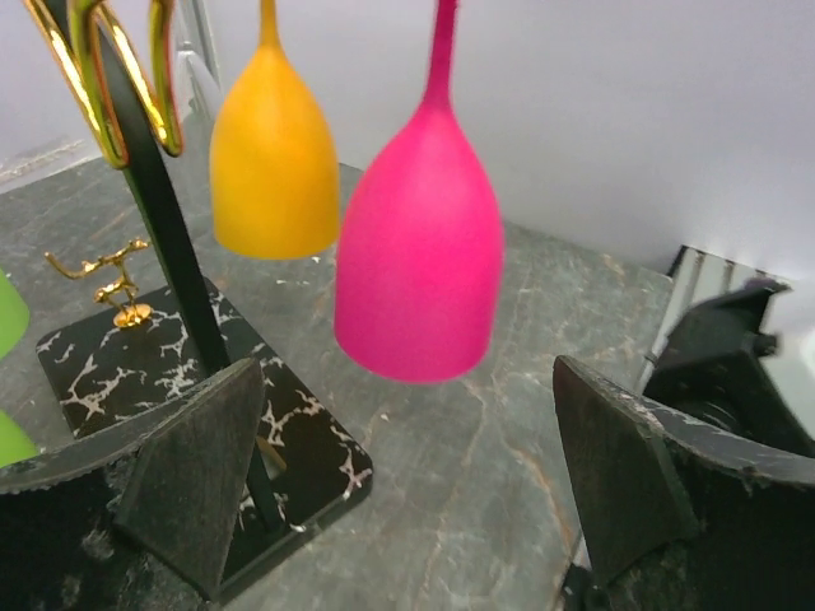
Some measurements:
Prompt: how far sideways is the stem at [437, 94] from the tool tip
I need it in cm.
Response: Right by 1.1 centimeters

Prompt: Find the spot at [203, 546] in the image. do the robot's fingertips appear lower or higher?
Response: Higher

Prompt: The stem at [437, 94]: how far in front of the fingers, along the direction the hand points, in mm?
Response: 98 millimeters

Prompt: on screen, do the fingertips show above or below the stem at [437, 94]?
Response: Below

